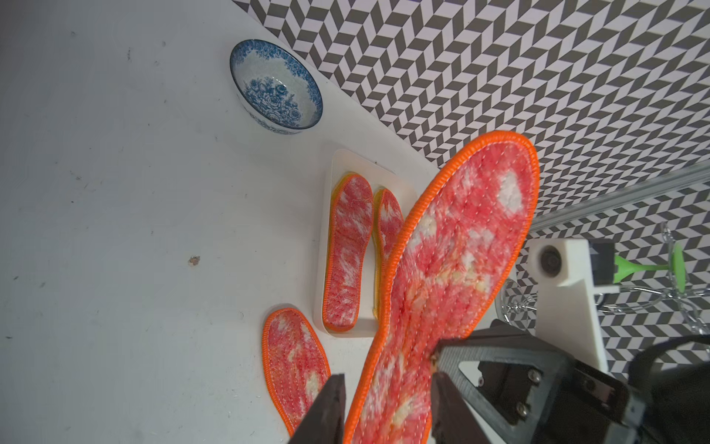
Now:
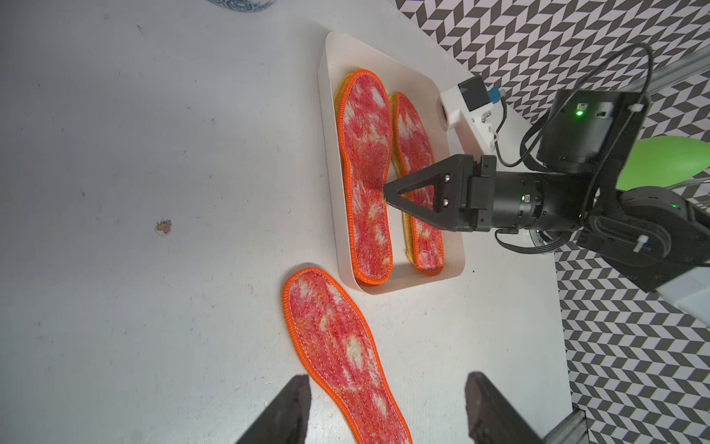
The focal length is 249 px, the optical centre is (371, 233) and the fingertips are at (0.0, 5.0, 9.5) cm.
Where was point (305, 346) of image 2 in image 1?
[272, 371]
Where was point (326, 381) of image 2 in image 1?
[283, 406]
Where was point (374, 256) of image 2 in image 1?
[341, 308]
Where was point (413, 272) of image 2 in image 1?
[375, 327]
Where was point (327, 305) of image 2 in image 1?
[297, 340]
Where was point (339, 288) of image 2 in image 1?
[310, 328]
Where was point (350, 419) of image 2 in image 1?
out of view
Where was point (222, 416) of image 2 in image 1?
[194, 414]
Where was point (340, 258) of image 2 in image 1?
[314, 304]
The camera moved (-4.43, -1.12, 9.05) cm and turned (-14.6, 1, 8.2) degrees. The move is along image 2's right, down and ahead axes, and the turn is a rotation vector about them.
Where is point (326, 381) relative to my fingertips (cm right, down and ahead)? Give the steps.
Same point in image 1: (283, 406)
Lens distortion: small
With the camera's turn undone = (283, 406) rotated by (14.6, -1, -8.2) degrees = (308, 334)
Parallax in y = 334 - 381 = -47 px
Pixels from centre = 334 - 233 = 101 px
Depth = (focal length × move down - pixels from centre × move ahead) / parallax = (249 × (-1.12) - 101 × 9.05) / (-47) = (-278.88 - 914.05) / (-47) = -1192.93 / (-47) = 25.4 cm
Right of the camera ≈ -4.6 cm
Down from the camera ≈ 14.2 cm
Offset = (right, down, depth) - fingertips = (-4.6, 14.2, 25.4) - (0.0, 5.0, 9.5) = (-4.6, 9.2, 15.9) cm
Between the fingers? no
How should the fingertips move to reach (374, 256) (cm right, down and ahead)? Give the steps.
Same point in image 1: (341, 308)
Lens distortion: small
With the camera's turn undone = (341, 308) rotated by (14.6, -1, -8.2) degrees = (344, 246)
Parallax in x = 344 - 374 = -30 px
Pixels from centre = 344 - 371 = -27 px
Depth = (focal length × move right - pixels from centre × move ahead) / parallax = (249 × (-4.43) - (-27) × 9.05) / (-30) = (-1103.07 - (-244.35)) / (-30) = -858.72 / (-30) = 28.6 cm
Right of the camera = (x - centre x) × depth / focal length = (374 - 371) × 28.6 / 249 = 0.3 cm
Down from the camera = (y - centre y) × depth / focal length = (256 - 233) × 28.6 / 249 = 2.6 cm
Offset = (right, down, depth) - fingertips = (0.3, 2.6, 28.6) - (0.0, 5.0, 9.5) = (0.3, -2.4, 19.1) cm
Between the fingers? no
